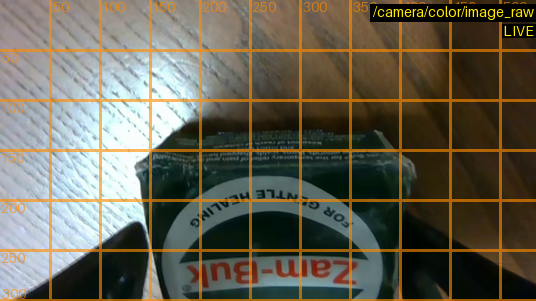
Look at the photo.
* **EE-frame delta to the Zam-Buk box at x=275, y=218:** 0.4 cm right, 2.4 cm up, 1.6 cm back.
